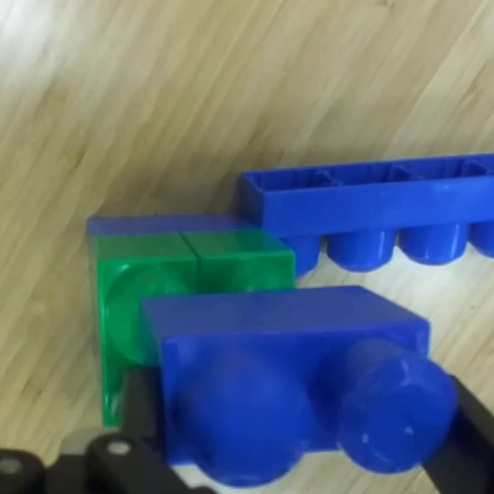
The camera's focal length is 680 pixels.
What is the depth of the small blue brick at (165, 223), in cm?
25.3
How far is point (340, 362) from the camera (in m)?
0.150
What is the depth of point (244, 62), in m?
0.265
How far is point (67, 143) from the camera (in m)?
0.266
